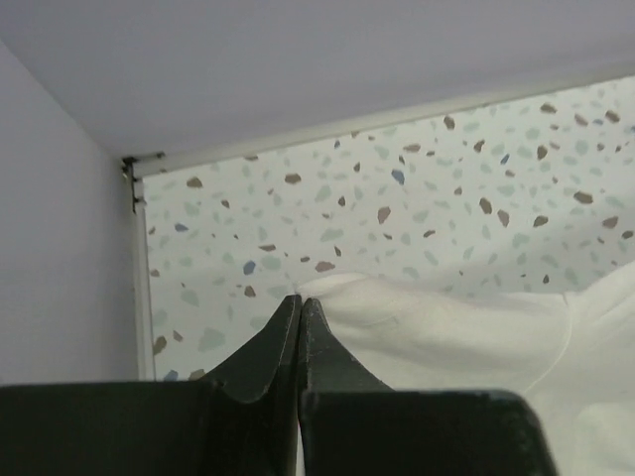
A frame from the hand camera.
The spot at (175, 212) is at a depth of 0.442 meters.
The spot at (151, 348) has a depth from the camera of 0.386 meters.
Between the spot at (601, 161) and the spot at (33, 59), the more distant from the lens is the spot at (601, 161).
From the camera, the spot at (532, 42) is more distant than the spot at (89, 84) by 0.072 meters.
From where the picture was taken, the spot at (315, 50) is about 0.383 meters away.
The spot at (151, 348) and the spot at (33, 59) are 0.282 meters apart.
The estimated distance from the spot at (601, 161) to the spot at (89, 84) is 0.564 meters.
